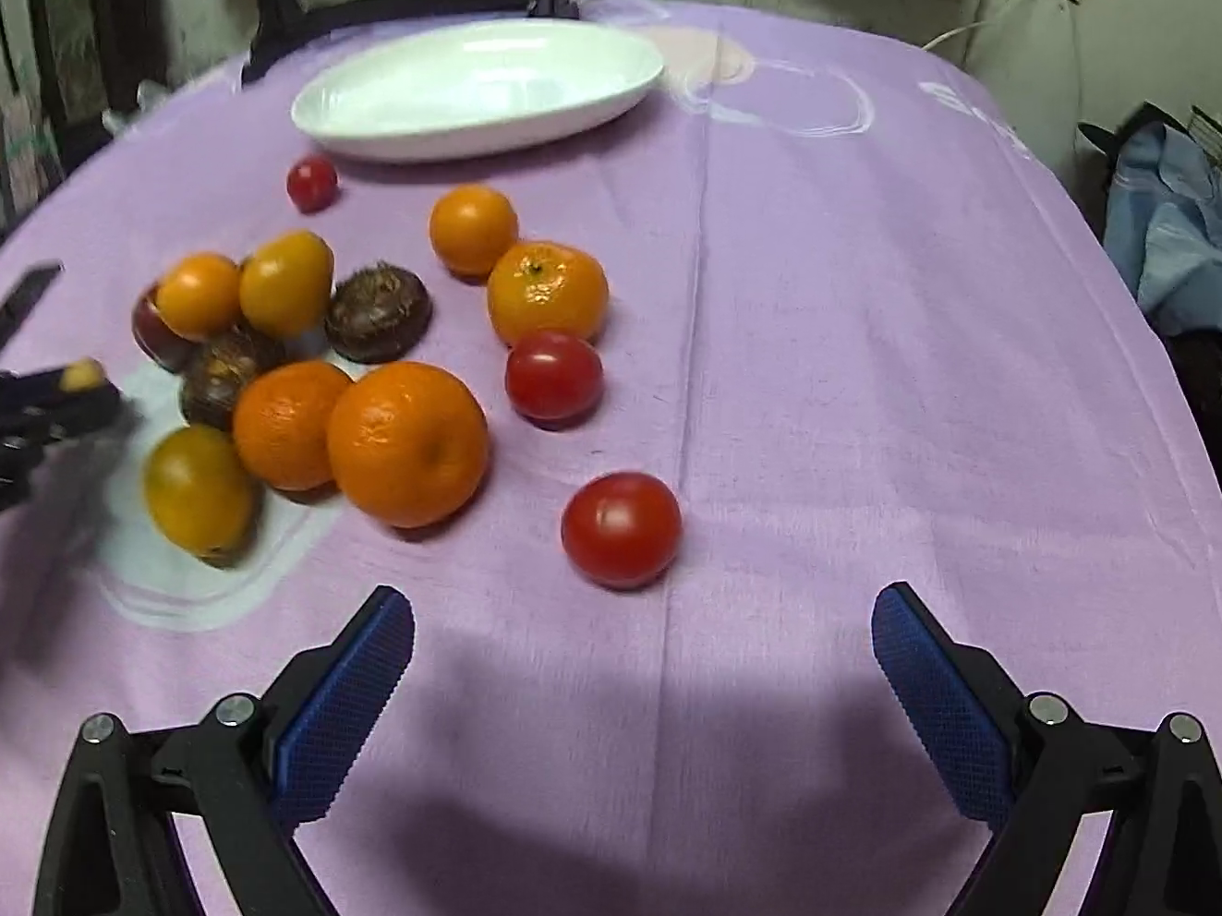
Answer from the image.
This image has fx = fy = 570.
> Tell me which is smaller in real life, the orange at (407, 435) or the red cherry tomato at (623, 523).
(A) the red cherry tomato (B) the orange
(A)
> Compared with the red cherry tomato at (623, 523), is the orange at (407, 435) on the right or the left in the picture?
(A) right (B) left
(B)
> In the wrist camera image, does the dark brown round fruit at (381, 306) need to be moved right or left to be at the red cherry tomato at (623, 523)?
(A) right (B) left
(A)
> Okay, so there's the white plate at (494, 85). Is the orange at (407, 435) closer to the camera than that, or farther?
(A) farther (B) closer
(B)
> Where the white plate at (494, 85) currently is, that's where the red cherry tomato at (623, 523) should go; what's the move in the camera's left/right, up/down and forward/back directions?
(A) right by 0.105 metres, then up by 0.275 metres, then forward by 0.215 metres (B) right by 0.105 metres, then down by 0.275 metres, then forward by 0.215 metres (C) left by 0.105 metres, then down by 0.275 metres, then forward by 0.215 metres (D) left by 0.105 metres, then up by 0.275 metres, then forward by 0.215 metres
(D)
> For reaching the dark brown round fruit at (381, 306), does the red cherry tomato at (623, 523) go up or down in the picture?
(A) down (B) up
(B)
> If someone slid the white plate at (494, 85) over to the orange at (407, 435), would it travel up or down in the frame?
(A) up (B) down
(B)
> Thinking about the dark brown round fruit at (381, 306), would the white plate at (494, 85) need to go farther away from the camera or closer to the camera to end up in the same spot?
(A) farther (B) closer
(B)
